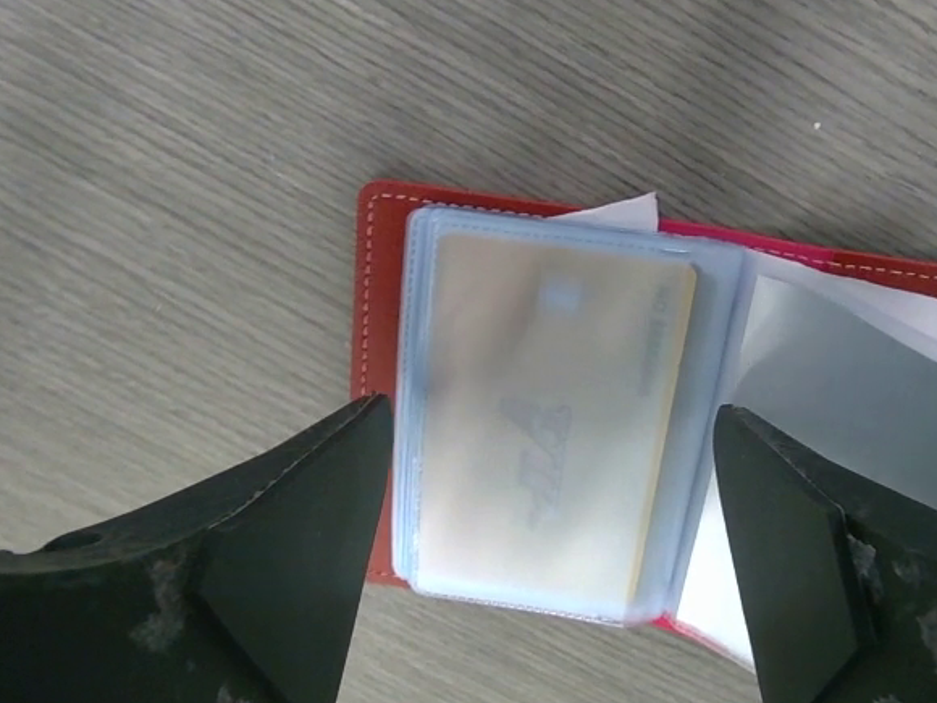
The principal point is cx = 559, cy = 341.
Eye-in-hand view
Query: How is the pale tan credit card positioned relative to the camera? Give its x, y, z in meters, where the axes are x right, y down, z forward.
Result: (0.000, -0.003, 0.150)
